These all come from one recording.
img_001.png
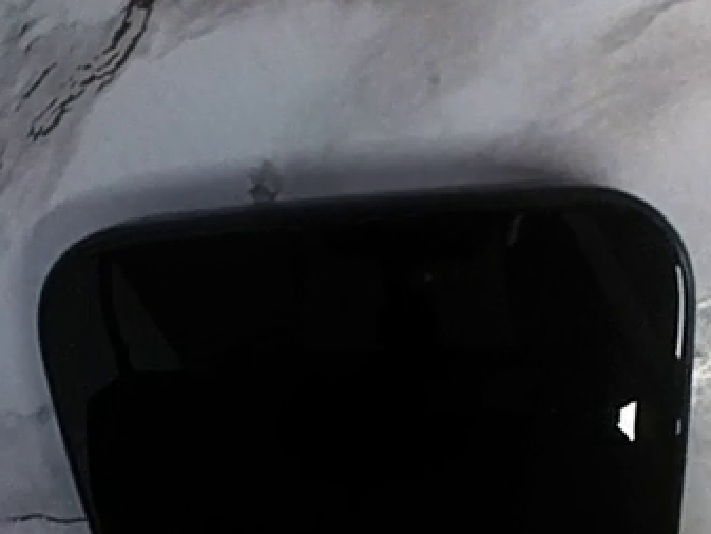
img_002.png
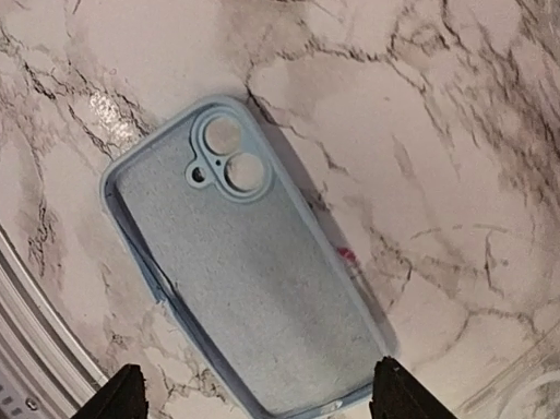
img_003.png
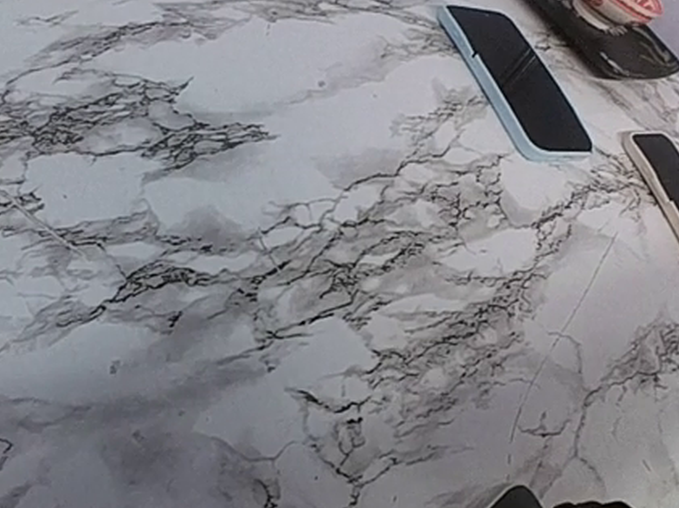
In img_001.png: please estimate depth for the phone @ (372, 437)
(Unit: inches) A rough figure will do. 3
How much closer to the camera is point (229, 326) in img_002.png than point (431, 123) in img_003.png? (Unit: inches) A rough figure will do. 6
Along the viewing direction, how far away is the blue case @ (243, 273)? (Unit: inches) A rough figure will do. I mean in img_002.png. 6
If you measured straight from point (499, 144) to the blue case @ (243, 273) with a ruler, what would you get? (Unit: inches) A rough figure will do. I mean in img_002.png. 5
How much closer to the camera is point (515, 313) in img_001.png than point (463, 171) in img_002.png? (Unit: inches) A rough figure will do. 3
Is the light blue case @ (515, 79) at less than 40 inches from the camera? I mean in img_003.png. Yes
